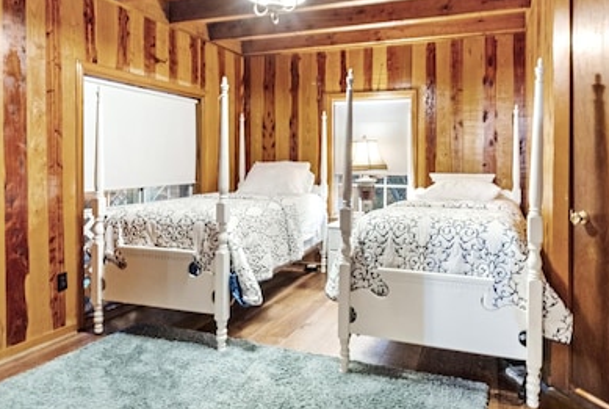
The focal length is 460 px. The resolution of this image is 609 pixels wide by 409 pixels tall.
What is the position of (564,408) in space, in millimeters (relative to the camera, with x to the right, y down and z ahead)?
(1215, 938, 2131)

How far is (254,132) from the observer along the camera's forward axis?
5149 mm

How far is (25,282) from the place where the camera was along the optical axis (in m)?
2.96

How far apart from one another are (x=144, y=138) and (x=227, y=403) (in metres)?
2.41

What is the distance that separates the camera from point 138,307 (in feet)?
12.3

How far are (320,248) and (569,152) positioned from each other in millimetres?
3030

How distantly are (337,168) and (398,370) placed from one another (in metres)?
2.64

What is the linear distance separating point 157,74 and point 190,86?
1.39 ft

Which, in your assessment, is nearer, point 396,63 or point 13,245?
point 13,245

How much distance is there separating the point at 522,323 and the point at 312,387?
3.52 ft

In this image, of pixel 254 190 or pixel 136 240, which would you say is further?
pixel 254 190

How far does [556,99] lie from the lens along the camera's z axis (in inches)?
83.1

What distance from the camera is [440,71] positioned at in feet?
14.0

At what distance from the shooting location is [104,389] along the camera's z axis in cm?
242

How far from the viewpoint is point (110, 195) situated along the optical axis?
3.79 metres

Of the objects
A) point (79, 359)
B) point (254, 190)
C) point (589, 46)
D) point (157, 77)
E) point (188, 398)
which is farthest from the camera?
point (254, 190)

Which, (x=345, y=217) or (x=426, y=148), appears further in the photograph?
(x=426, y=148)

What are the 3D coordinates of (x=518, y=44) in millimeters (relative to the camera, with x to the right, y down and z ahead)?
(1997, -1485, 3949)

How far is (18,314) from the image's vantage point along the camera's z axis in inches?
115

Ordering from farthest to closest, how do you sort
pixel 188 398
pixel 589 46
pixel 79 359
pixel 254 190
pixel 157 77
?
pixel 254 190
pixel 157 77
pixel 79 359
pixel 188 398
pixel 589 46

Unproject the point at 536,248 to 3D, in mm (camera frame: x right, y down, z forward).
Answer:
(1093, 202, 2087)

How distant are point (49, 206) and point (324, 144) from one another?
2599mm

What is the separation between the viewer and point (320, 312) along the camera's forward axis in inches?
138
